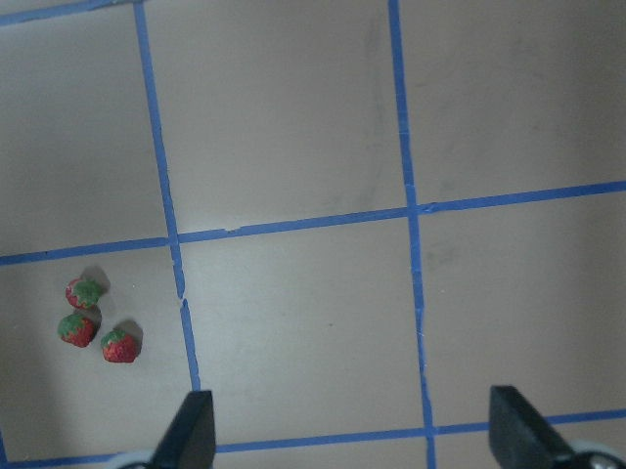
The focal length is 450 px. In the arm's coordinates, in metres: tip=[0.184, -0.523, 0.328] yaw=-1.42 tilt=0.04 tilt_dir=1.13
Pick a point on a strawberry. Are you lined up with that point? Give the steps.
Strawberry: at (76, 331)
Where the gripper would land: (340, 269)
Error right in the image ≈ -0.265 m
Error up in the image ≈ -0.057 m
Image right, in the arm's axes = (cos(yaw), sin(yaw)) = (cos(-1.42), sin(-1.42)) = (0.150, -0.989)
Image up, in the arm's axes = (-sin(yaw), cos(yaw)) = (0.989, 0.150)
Move = error right × image right + error up × image up = -0.265 × (0.150, -0.989) + (-0.057) × (0.989, 0.150) = (-0.096, 0.254) m
New position = tip + move = (0.184, -0.523) + (-0.096, 0.254) = (0.088, -0.269) m
Length of the move = √((-0.096)² + 0.254²) = 0.272 m
Lined up (within 0.02 m)? 0.272 ≥ 0.02, so no
